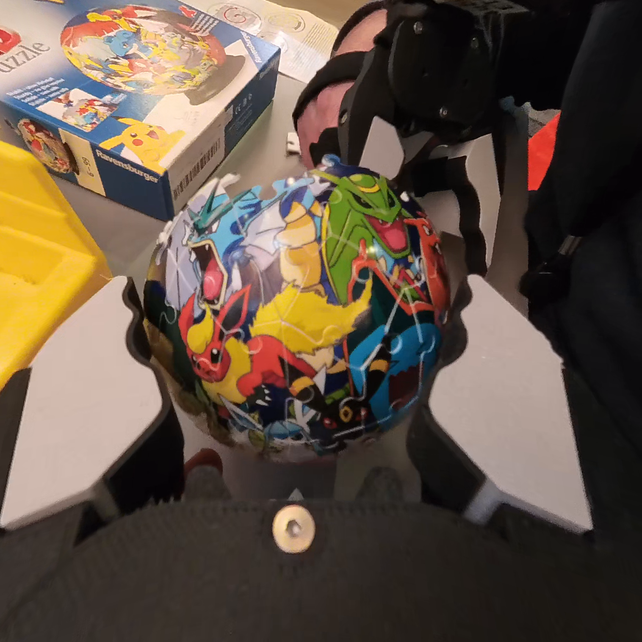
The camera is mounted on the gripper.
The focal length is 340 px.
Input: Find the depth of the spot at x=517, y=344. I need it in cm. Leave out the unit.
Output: 9.1
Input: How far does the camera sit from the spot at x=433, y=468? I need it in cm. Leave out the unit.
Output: 7.3
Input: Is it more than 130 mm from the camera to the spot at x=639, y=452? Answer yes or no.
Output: Yes.
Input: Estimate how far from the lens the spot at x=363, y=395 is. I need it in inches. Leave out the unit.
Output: 4.1
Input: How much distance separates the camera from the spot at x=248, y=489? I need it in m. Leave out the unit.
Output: 0.184
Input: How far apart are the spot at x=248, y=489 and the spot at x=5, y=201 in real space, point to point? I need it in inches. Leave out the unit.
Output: 7.1
